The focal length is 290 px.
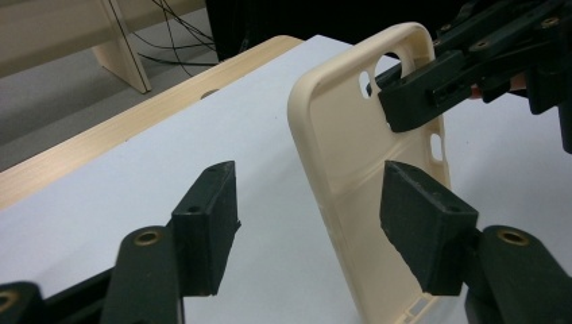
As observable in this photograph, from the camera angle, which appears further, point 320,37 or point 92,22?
point 92,22

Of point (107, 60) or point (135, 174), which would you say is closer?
point (135, 174)

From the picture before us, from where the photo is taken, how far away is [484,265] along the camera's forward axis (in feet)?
0.196

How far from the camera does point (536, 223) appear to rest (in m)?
0.273

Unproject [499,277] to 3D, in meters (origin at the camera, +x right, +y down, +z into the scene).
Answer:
(0.040, 0.021, 0.054)

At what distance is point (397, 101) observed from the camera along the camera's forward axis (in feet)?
0.445

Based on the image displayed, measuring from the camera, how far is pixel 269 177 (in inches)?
12.69

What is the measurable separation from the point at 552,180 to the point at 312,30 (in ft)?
3.780

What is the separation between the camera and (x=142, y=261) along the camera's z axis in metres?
0.061

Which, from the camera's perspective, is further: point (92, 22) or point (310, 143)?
point (92, 22)

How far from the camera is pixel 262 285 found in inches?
9.41

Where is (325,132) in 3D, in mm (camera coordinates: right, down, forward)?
(17, -13, 125)

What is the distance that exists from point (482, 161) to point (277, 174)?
0.760ft

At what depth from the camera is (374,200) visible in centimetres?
14.9

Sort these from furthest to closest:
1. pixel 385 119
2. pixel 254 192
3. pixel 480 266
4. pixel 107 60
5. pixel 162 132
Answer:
pixel 107 60
pixel 162 132
pixel 254 192
pixel 385 119
pixel 480 266

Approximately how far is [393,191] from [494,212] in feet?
0.859

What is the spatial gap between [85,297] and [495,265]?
0.276 feet

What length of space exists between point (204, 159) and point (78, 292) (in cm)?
28.9

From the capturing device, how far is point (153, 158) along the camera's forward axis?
34.7cm

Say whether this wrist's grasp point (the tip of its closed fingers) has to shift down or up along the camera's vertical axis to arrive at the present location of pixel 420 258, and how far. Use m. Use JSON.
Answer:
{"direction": "down", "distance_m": 0.017}

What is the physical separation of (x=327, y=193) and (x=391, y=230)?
0.132 ft

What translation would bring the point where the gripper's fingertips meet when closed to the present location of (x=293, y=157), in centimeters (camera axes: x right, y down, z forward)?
(-0.1, -1.4, 23.0)

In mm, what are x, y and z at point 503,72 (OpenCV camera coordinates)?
(97, -40, 129)

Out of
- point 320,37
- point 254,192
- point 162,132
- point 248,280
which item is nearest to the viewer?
point 248,280

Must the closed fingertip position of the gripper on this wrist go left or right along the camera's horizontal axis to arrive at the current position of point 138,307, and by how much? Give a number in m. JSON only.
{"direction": "left", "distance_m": 0.035}

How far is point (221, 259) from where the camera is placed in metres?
0.080

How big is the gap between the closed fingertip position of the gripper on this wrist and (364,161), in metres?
0.039
